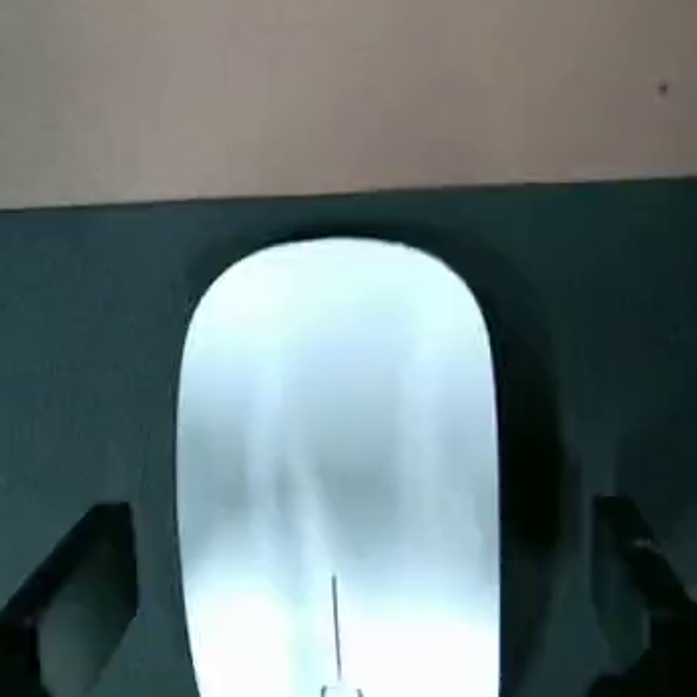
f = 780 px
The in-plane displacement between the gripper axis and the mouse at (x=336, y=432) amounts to 0.2 inches to the left and 0.8 inches up.
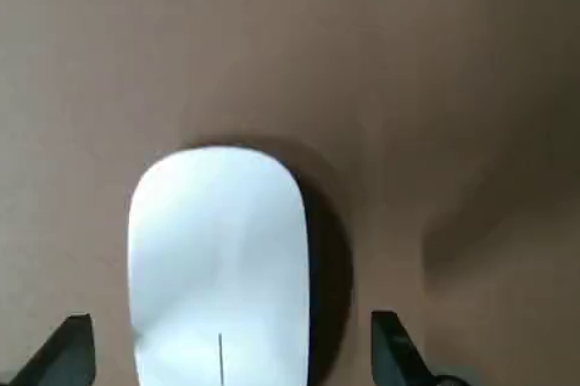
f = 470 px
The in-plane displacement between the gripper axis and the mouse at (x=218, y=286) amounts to 0.2 inches to the left and 0.5 inches up.
